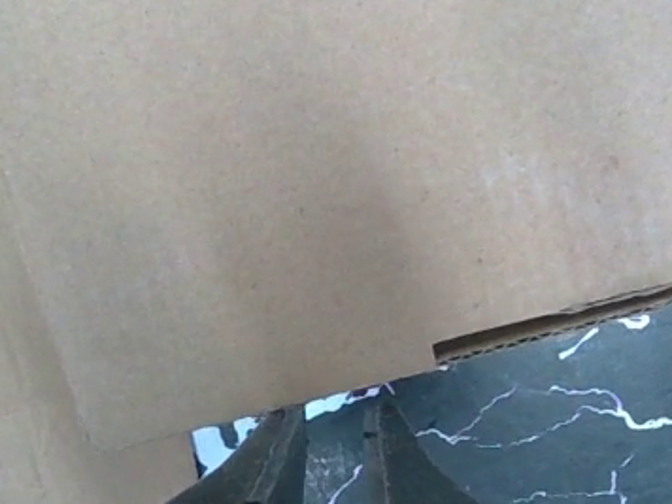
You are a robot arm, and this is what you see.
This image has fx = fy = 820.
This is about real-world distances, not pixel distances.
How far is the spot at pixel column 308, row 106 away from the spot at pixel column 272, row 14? 1.5 centimeters
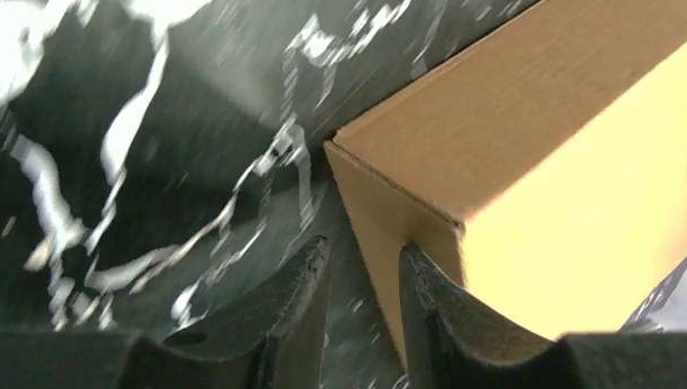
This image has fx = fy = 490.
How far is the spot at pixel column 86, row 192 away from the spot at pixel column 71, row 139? 1.4 centimeters
